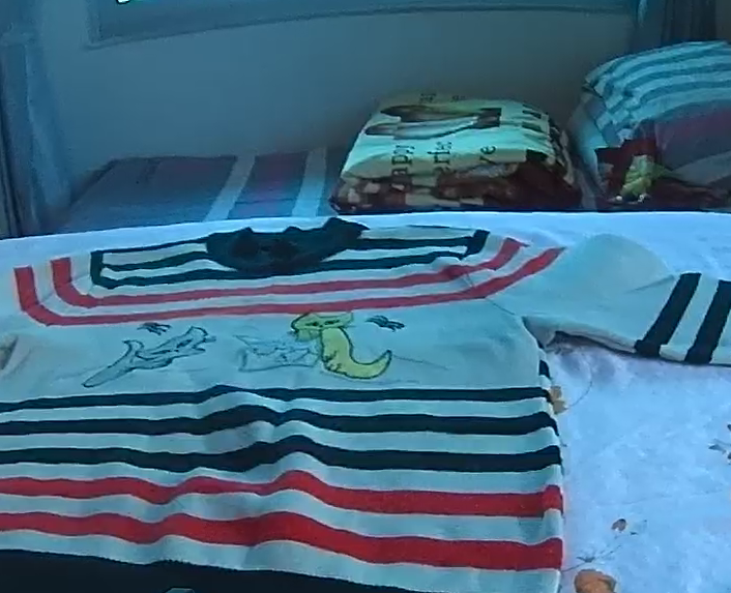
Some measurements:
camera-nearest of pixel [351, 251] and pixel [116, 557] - Pixel [116, 557]
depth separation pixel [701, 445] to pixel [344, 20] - 160.9 cm
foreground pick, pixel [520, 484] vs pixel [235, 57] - Pixel [520, 484]
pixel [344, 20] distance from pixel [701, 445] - 183.9 cm
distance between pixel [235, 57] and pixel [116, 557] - 189.2 cm
